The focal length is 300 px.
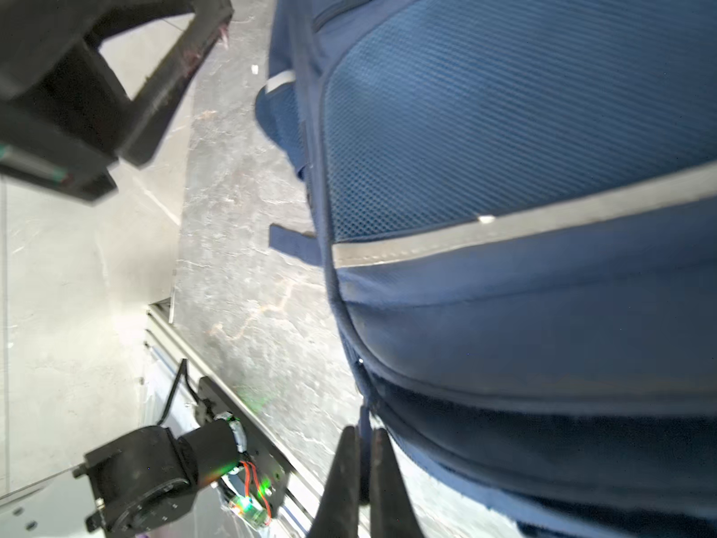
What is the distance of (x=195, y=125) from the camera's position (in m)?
0.447

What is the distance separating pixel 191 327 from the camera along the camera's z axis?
47.5cm

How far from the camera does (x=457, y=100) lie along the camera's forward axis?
10.5cm

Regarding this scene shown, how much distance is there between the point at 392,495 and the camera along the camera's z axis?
0.065m

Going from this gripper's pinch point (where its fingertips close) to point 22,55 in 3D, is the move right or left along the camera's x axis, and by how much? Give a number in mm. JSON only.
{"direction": "left", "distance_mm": 91}

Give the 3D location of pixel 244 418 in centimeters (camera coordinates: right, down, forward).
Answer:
(-14.3, 17.7, 38.6)

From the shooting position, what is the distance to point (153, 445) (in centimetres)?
32.3

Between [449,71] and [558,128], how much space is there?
46 millimetres

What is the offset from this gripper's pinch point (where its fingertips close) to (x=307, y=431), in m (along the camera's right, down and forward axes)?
(-0.057, 0.112, 0.232)

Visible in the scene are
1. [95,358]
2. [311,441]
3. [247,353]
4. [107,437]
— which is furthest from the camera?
[107,437]

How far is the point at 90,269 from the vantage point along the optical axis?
0.490m

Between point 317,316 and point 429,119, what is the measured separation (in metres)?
0.233

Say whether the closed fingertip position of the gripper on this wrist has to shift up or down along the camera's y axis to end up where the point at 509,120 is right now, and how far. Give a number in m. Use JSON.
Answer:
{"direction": "up", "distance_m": 0.094}

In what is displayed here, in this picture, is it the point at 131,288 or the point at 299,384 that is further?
the point at 131,288

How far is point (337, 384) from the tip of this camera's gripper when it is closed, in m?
0.210

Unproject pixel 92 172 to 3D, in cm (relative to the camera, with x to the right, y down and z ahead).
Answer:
(-10.1, -3.4, 11.8)

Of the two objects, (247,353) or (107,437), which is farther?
(107,437)

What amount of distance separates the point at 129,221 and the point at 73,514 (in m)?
0.385

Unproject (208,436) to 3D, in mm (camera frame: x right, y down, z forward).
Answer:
(-177, 186, 364)

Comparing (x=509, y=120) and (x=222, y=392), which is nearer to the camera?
(x=509, y=120)

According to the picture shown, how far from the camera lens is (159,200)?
0.529 meters

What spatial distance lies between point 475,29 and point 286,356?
1.039ft

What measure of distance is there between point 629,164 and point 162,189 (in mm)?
616

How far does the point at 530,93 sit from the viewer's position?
92 mm

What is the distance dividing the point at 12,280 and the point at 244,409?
36.1 centimetres

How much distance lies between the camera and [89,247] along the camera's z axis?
0.479 meters

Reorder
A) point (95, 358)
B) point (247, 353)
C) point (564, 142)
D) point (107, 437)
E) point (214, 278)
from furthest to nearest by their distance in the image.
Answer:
point (107, 437) > point (95, 358) > point (214, 278) > point (247, 353) > point (564, 142)
